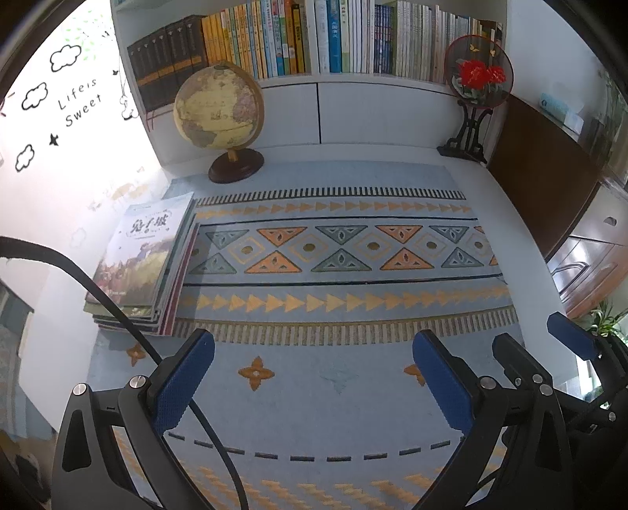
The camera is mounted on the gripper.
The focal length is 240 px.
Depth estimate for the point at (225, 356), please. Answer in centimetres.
28 cm
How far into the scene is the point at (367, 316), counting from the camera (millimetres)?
298 mm
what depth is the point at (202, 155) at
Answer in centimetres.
59 cm
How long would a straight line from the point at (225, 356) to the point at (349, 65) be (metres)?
0.65 m
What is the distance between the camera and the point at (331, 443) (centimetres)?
21 cm
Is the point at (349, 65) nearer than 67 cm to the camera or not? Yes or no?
yes
